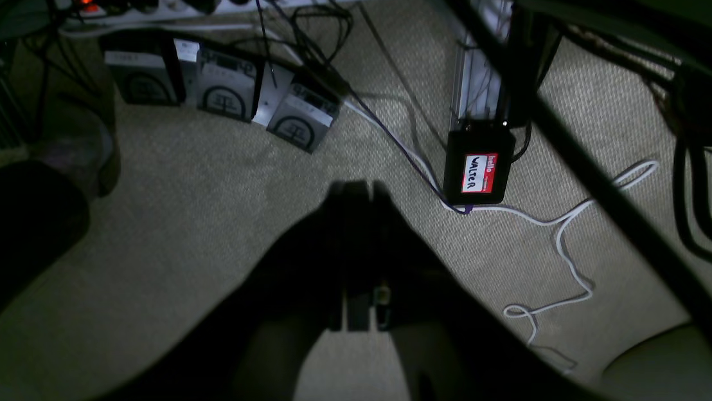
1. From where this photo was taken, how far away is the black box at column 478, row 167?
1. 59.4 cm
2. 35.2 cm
1.
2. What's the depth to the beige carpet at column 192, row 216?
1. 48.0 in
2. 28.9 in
2.
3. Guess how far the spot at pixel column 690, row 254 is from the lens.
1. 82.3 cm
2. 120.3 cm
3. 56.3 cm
1.
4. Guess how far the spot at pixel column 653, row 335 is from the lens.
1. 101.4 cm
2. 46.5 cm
1.
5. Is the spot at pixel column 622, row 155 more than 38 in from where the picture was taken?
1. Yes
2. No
2.
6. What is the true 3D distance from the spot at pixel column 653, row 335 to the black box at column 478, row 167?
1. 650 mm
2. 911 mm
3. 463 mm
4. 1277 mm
2.
